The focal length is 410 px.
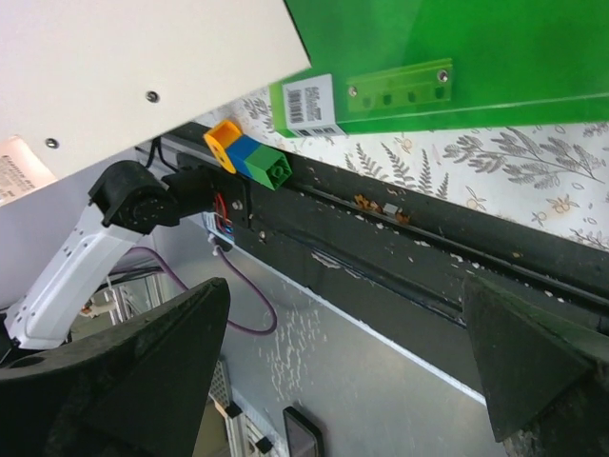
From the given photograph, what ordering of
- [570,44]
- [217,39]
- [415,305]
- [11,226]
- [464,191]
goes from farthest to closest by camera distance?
1. [11,226]
2. [415,305]
3. [464,191]
4. [217,39]
5. [570,44]

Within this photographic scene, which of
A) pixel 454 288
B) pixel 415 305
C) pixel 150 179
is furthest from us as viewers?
pixel 150 179

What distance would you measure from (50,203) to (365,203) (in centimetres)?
63.0

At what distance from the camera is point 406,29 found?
302 mm

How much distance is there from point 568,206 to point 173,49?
27.5 centimetres

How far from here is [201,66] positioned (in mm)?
282

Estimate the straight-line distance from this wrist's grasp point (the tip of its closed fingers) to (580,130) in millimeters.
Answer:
189

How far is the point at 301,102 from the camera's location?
0.399 meters

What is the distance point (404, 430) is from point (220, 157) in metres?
0.396

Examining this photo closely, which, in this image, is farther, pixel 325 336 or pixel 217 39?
pixel 325 336

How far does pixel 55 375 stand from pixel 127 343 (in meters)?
0.021

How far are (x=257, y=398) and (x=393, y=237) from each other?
1.640ft

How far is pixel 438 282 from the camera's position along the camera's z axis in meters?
0.348

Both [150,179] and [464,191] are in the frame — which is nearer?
[464,191]

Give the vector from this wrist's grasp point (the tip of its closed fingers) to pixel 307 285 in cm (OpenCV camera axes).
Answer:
(-1.0, 4.9, 35.2)

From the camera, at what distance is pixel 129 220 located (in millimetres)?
530

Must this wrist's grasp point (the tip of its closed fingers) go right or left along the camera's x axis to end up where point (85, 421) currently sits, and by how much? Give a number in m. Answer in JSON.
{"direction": "left", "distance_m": 0.052}

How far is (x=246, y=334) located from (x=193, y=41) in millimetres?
515

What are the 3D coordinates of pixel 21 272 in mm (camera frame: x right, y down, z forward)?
(-501, 79, 781)

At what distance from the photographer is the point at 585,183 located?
236mm

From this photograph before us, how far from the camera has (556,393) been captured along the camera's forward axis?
77 mm

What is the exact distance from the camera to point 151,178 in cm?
54.3

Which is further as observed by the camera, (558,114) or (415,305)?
(415,305)

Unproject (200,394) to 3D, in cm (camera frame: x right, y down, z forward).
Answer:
(-3.0, 4.9, 12.4)

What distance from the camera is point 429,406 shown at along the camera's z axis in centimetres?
39.8

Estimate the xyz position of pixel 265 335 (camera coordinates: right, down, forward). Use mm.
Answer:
(-57, 162, 629)

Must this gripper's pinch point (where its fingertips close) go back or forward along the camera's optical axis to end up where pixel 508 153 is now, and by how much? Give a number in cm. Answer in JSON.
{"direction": "forward", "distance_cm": 12.0}
